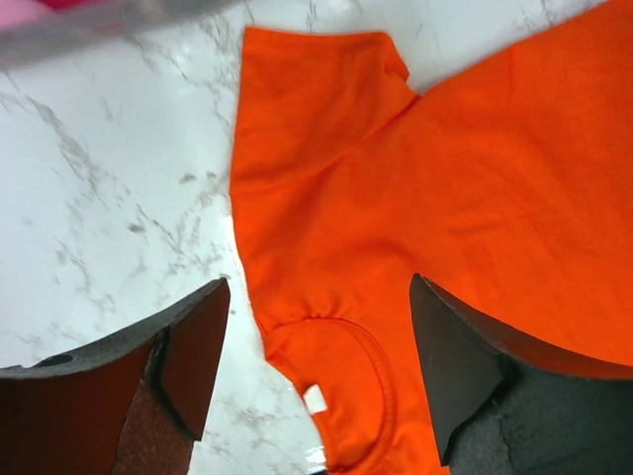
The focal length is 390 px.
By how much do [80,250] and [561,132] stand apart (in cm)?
43.6

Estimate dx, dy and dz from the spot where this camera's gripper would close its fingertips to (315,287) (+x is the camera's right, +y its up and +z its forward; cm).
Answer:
(-0.5, -2.5, 19.7)

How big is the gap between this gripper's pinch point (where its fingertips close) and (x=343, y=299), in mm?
205

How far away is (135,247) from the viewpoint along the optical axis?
13.34 inches

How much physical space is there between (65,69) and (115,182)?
9.7cm

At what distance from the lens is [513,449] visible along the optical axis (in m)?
0.071

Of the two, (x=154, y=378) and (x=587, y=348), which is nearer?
(x=154, y=378)

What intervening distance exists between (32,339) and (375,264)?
12.51 inches

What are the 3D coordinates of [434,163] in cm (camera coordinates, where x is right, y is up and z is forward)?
(9.7, 6.5, 33.4)

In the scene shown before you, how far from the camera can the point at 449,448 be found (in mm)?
106

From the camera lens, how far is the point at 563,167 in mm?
344

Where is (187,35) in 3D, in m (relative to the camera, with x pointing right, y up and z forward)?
(-0.110, 0.167, 0.314)

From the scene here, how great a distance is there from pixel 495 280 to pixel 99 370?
0.354 m

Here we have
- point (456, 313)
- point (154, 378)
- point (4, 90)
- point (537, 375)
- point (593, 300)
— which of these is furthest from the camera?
point (593, 300)

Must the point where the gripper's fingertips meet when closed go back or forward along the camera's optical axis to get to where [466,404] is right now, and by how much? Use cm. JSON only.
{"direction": "back", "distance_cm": 5.7}

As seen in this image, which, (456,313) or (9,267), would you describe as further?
(9,267)

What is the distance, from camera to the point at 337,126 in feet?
1.069

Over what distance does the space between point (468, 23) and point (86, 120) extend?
331 millimetres

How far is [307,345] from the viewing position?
0.358 metres

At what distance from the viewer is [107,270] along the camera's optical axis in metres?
0.341

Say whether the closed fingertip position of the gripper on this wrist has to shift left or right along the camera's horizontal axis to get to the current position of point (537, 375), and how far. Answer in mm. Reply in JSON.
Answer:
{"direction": "right", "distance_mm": 36}

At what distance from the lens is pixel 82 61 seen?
0.313m

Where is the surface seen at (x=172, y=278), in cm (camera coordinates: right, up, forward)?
(-13.3, -3.5, 34.5)

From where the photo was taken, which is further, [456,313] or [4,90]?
[4,90]

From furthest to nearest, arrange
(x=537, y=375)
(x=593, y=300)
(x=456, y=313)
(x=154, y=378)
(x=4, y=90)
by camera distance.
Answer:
(x=593, y=300) > (x=4, y=90) > (x=456, y=313) > (x=154, y=378) > (x=537, y=375)

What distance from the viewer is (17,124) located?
0.318 metres

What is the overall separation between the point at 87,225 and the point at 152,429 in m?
0.305
